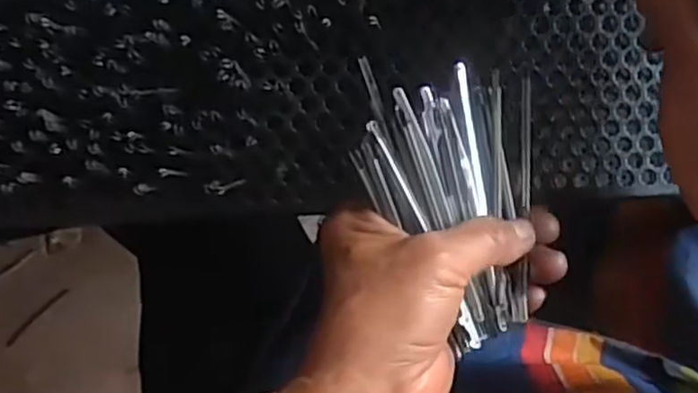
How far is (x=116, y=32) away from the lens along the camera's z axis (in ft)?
1.091

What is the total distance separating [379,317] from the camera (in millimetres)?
268

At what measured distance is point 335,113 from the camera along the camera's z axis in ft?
1.221

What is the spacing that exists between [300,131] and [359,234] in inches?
3.53

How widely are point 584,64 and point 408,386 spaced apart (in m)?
0.195

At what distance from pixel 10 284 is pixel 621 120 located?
2.700ft

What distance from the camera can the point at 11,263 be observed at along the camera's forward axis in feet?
3.129

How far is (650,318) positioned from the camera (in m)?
0.450

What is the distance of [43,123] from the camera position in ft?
1.116

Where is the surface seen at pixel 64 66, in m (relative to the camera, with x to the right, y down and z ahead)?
(-0.119, -0.055, 0.338)

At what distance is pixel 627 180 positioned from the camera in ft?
1.173

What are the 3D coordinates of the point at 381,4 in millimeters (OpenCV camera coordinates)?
(19, -95, 361)

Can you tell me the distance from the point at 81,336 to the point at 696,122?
87.2 cm

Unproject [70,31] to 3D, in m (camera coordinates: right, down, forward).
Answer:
(-0.116, -0.071, 0.338)

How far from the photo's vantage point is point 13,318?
3.159 feet

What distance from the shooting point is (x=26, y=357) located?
0.971 m
